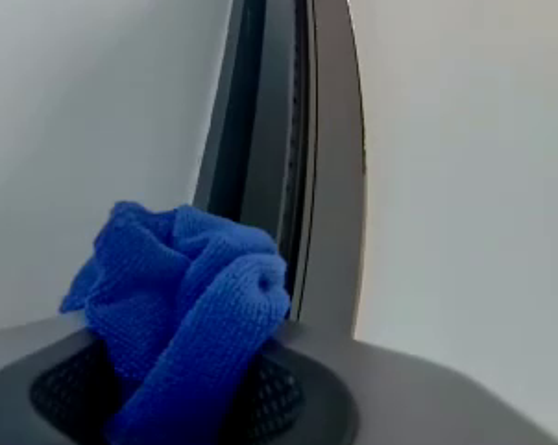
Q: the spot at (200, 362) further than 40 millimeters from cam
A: Yes
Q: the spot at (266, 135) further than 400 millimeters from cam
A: No
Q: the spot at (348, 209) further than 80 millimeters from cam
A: Yes
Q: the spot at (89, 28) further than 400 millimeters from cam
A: No
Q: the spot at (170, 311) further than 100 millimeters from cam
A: No
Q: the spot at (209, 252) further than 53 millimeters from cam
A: Yes
